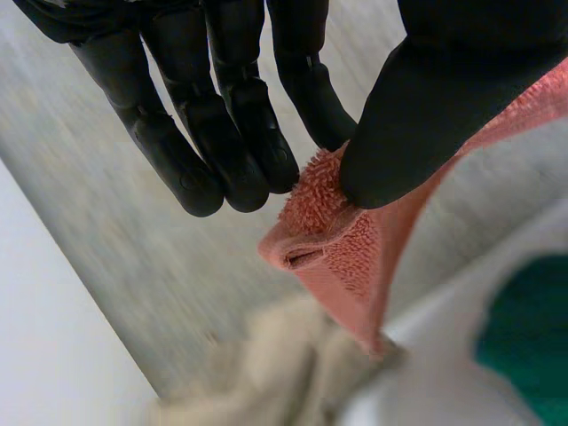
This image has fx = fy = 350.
Question: In this image, which is closer: point <304, 336> or point <343, 35>?
Answer: Point <304, 336> is the nearer one.

Question: Would point <473, 212> be farther from the viewpoint than point <523, 295>?
Answer: Yes

Question: Point <318, 335> — depth? Report lengths in centimetres. No need to be exact.
Answer: The camera is 43 centimeters from point <318, 335>.

Question: Please report the distance between the lens and point <333, 336>. Report lengths in centimetres. No need to be exact.
Answer: 44 centimeters, roughly.

Question: dist point <410, 294> to point <343, 35>? Report lengths in centimetres. No need to be exact.
Answer: ~47 centimeters

